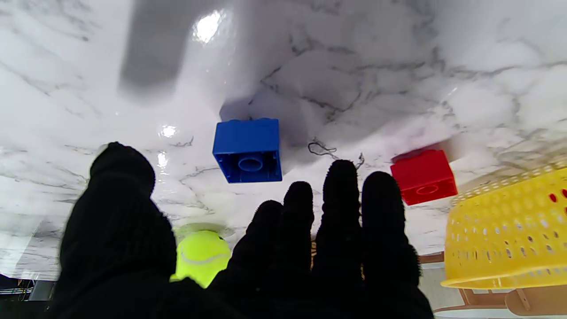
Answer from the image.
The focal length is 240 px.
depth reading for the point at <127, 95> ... 11.3 cm
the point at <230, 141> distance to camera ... 11.7 cm
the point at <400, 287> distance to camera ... 8.0 cm
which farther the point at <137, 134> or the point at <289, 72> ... the point at <137, 134>
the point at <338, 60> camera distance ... 9.9 cm
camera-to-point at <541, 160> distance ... 16.5 cm
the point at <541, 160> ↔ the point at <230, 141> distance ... 21.1 cm
